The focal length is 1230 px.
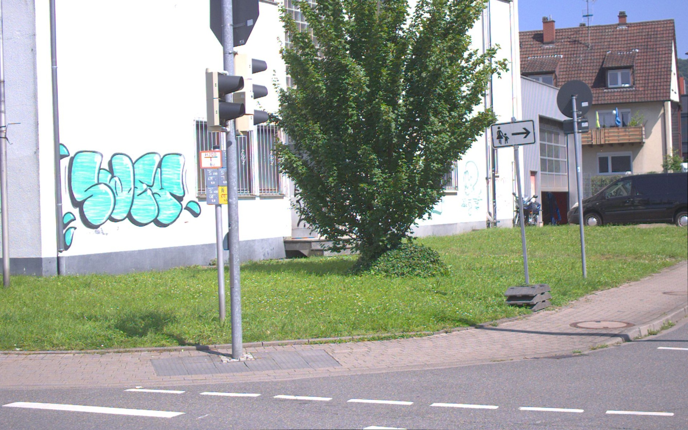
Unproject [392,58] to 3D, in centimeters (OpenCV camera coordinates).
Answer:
(76, -225, 1835)

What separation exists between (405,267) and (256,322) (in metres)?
5.28

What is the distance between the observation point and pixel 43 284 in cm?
1848

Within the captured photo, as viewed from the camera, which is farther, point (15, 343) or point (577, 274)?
point (577, 274)

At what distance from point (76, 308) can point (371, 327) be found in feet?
13.5

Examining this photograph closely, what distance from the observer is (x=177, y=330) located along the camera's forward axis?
45.2ft

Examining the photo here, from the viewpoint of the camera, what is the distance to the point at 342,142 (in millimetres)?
19292

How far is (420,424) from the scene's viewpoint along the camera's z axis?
9311mm

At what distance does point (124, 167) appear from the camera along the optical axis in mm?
22327

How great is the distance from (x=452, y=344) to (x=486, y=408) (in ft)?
11.7

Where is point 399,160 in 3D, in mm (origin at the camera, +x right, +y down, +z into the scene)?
(937, -798, 19787)

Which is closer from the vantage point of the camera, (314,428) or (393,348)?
(314,428)

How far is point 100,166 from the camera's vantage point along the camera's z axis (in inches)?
859

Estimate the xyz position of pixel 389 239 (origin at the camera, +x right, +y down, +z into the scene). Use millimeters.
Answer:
(746, 443, 19080)

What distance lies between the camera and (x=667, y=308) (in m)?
16.4

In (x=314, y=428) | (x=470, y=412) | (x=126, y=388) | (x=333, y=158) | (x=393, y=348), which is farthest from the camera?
(x=333, y=158)

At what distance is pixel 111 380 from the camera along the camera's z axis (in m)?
11.7

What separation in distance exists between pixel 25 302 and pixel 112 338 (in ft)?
11.7

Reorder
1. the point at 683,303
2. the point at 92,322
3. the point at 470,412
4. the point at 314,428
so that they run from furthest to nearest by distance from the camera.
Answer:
the point at 683,303 > the point at 92,322 > the point at 470,412 > the point at 314,428

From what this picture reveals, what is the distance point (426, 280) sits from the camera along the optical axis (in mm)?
18132

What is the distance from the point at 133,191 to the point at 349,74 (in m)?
5.60

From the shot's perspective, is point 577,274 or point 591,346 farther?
point 577,274

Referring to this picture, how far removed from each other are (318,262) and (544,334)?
31.4 ft
